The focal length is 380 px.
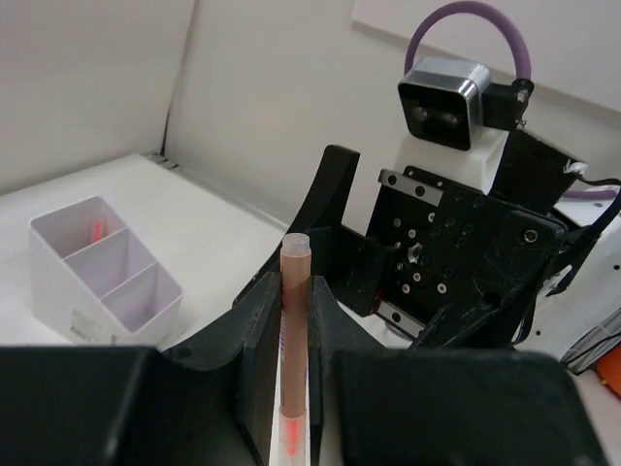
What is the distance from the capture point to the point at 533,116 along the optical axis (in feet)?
2.094

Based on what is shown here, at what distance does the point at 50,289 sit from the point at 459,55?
2.270 feet

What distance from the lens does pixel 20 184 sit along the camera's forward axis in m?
0.614

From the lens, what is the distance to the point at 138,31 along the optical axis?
0.677 meters

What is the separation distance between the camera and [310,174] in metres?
0.856

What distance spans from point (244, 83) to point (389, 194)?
0.680m

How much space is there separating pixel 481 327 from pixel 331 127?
67.9 centimetres

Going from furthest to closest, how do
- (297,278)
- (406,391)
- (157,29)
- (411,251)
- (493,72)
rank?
(157,29), (493,72), (411,251), (297,278), (406,391)

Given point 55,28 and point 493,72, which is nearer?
point 55,28

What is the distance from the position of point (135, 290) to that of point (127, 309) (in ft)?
0.087

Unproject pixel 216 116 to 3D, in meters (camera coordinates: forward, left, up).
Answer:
(0.860, 0.204, 0.279)

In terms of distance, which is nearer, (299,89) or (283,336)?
(283,336)

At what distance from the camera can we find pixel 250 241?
0.731 m

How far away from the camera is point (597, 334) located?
651mm

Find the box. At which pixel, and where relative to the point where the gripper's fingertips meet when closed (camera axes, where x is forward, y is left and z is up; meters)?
(105,282), offset (0.325, 0.248, -0.037)

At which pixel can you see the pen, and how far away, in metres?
[294, 330], 0.147 metres

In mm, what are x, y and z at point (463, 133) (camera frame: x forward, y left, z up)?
(193, -80, 54)

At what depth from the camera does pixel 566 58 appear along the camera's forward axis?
580mm

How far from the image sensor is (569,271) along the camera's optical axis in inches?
11.46
